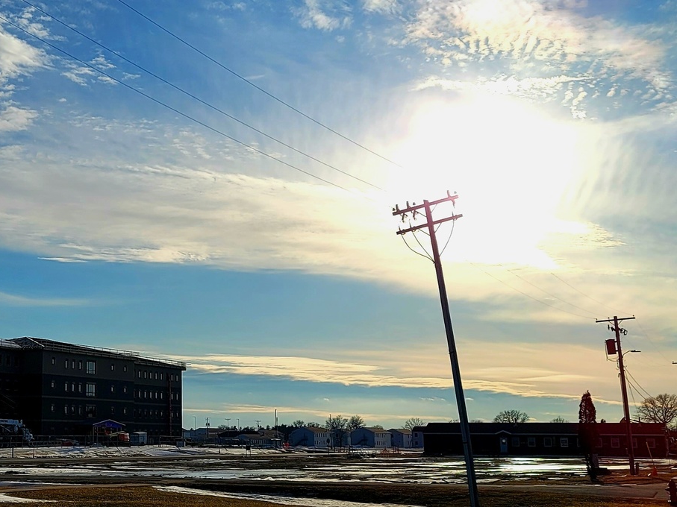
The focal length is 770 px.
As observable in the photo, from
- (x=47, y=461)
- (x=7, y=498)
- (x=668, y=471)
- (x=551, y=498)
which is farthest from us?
(x=47, y=461)

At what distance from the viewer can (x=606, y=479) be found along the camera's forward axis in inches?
1739

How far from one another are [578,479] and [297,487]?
1693cm

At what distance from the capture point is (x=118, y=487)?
35051mm

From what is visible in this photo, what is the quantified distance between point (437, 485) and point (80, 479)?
19661mm

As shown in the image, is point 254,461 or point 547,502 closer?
point 547,502

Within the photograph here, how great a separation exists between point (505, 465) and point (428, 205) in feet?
149

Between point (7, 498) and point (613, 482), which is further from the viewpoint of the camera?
point (613, 482)

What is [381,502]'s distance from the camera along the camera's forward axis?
32599mm

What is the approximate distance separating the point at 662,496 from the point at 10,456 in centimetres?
6550

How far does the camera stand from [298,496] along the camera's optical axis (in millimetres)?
35192

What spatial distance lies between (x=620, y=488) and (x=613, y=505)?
30.6 ft

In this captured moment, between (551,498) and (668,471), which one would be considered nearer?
(551,498)

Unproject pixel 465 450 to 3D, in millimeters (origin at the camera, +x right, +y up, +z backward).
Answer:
(4162, -6472, -25136)

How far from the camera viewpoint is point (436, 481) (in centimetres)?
4425

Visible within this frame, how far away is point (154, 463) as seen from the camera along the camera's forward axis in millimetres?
69293

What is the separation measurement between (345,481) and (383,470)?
1757 centimetres

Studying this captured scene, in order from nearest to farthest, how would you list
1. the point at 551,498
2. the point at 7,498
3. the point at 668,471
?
the point at 7,498, the point at 551,498, the point at 668,471

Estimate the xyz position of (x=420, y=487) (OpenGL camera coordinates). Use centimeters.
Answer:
(408, -1163, -3815)

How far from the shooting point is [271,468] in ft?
203

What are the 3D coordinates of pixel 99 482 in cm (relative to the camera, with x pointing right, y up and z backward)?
(-1238, -1187, -4009)

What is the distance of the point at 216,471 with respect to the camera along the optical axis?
55408 mm

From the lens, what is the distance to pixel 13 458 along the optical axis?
74922mm
